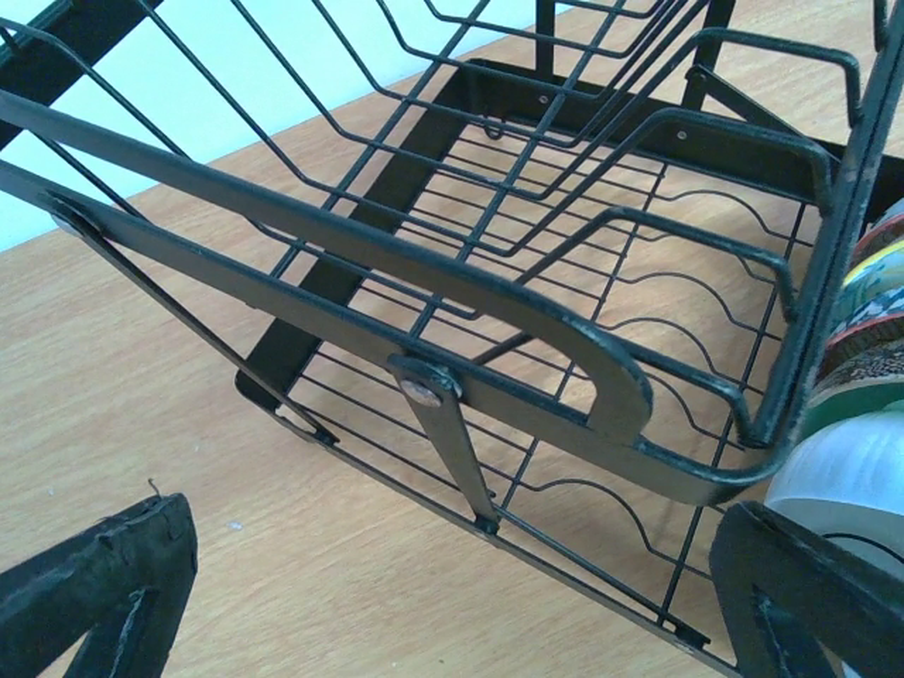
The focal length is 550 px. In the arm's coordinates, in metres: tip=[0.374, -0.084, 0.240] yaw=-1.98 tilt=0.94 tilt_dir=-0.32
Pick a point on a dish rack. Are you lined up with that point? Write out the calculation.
Dish rack: pixel (554, 367)
Where the gripper would land if lowered vertically: (504, 596)
Offset right in the picture ≈ 0.035 m
Offset up in the picture ≈ 0.130 m
Picture right, in the arm's axes = (cos(yaw), sin(yaw)) = (cos(-1.98), sin(-1.98)) = (-0.398, -0.917)
Picture up, in the arm's axes = (-sin(yaw), cos(yaw)) = (0.917, -0.398)
Move = offset right × picture right + offset up × picture up = 0.035 × (-0.398, -0.917) + 0.130 × (0.917, -0.398) = (0.105, -0.084) m
New position = tip + move = (0.374, -0.084) + (0.105, -0.084) = (0.479, -0.168) m
Distance to move = √(0.105² + (-0.084)²) = 0.134 m
Lined up (within 0.02 m)? 0.134 ≥ 0.02, so no
